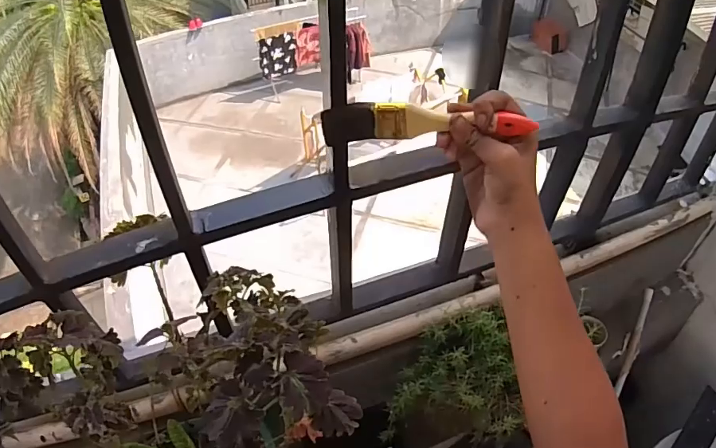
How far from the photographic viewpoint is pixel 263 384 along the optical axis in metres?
0.299

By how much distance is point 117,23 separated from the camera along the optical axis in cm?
29.4

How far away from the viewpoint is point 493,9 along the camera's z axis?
0.414 metres

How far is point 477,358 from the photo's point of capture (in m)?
0.682

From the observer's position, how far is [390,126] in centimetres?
42.3

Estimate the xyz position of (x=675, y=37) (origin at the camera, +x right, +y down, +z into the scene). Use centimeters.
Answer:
(40.8, -25.1, 50.5)

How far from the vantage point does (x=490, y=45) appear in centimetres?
43.9

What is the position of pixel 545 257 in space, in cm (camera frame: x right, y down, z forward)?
(15.1, 2.6, 37.5)

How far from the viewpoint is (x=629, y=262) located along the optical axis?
0.857 metres

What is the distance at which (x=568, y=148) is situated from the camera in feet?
2.029

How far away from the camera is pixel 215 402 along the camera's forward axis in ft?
0.994

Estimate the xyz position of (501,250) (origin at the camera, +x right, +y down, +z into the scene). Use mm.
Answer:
(122, 22, 403)
